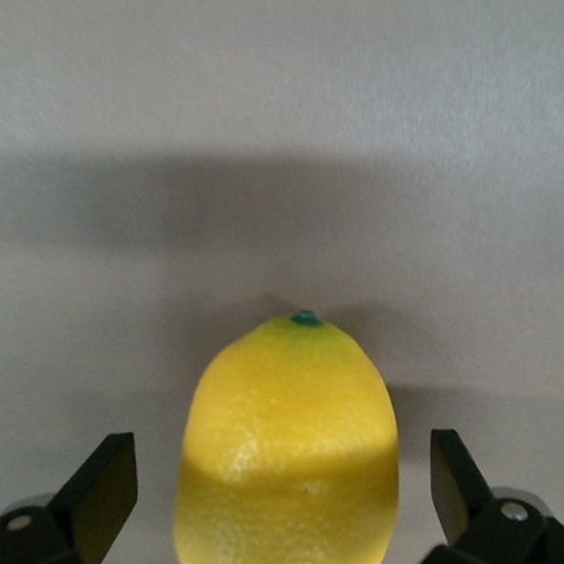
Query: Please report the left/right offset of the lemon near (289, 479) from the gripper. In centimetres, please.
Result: 0.4 centimetres to the right
